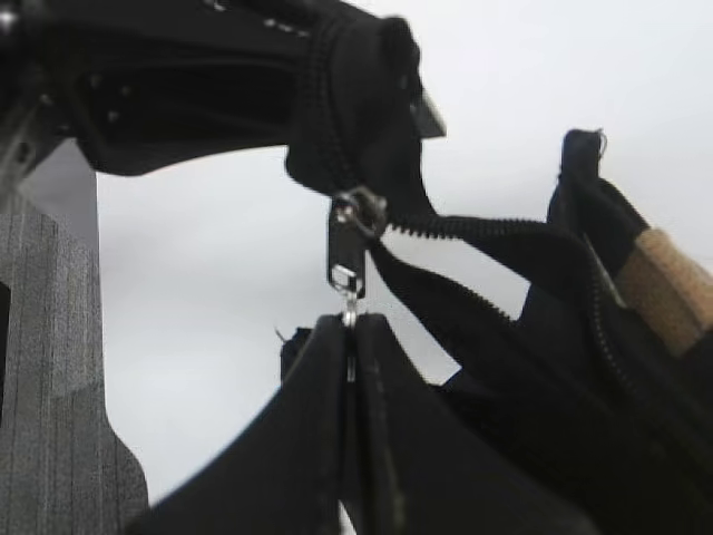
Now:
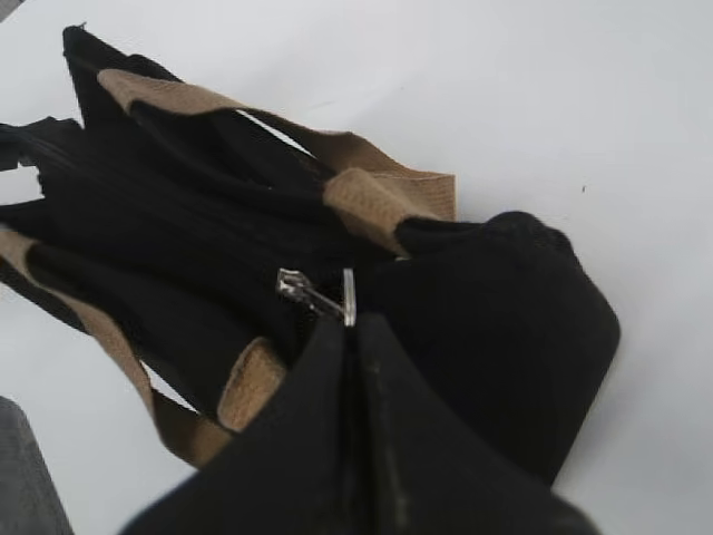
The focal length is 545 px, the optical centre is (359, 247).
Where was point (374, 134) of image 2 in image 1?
out of view
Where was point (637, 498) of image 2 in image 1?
out of view
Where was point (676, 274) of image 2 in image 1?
out of view
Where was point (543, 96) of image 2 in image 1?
out of view
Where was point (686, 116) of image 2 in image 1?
out of view
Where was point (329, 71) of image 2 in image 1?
[667, 211]
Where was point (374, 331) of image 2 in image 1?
on the gripper
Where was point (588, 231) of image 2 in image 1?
out of view
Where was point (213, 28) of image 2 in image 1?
[505, 98]
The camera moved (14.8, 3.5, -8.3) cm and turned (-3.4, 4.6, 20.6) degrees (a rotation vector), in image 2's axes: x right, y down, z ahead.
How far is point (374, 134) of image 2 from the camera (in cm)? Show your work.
Match in image 1: out of view, so can't triangulate
Estimated depth ≈ 36.7 cm
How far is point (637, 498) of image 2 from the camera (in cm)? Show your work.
Match in image 1: out of view, so can't triangulate
Estimated depth ≈ 24.6 cm
